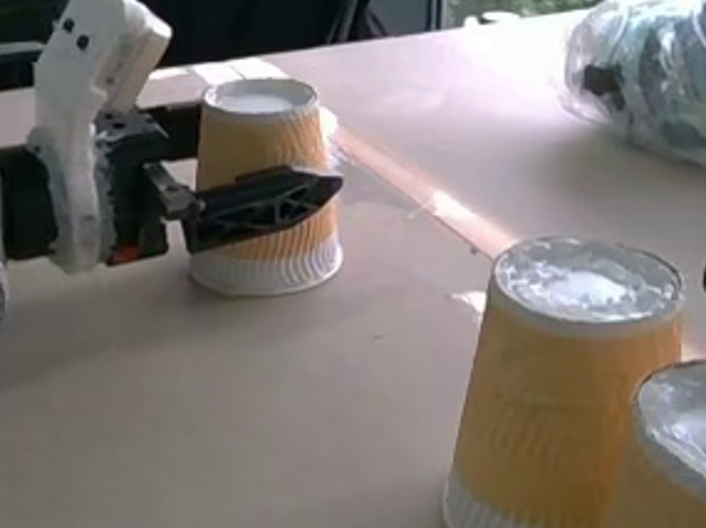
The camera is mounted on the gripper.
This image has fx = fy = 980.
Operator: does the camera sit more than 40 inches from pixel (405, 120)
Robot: no
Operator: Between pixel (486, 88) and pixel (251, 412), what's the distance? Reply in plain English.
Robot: I'd say 16.2 inches.
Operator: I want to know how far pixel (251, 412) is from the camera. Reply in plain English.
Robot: That's 14.9 inches.
